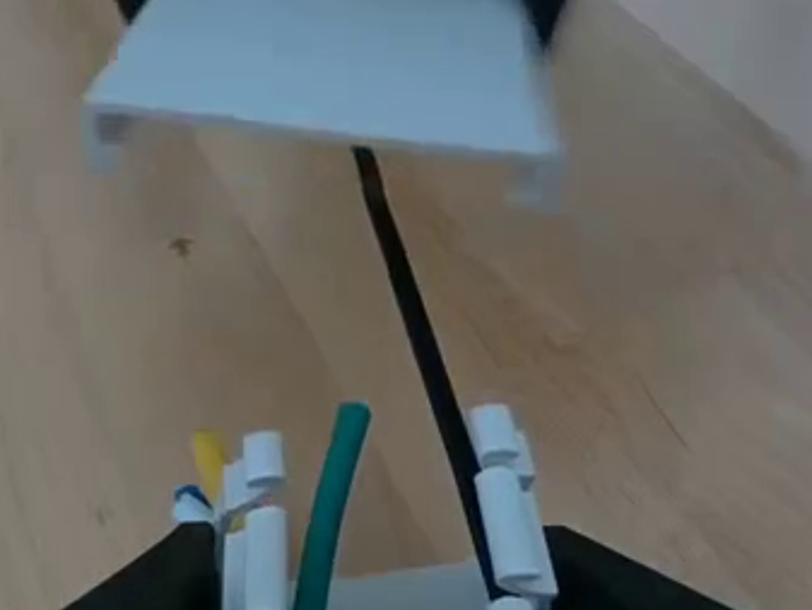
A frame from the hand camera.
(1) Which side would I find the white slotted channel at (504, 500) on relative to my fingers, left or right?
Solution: right
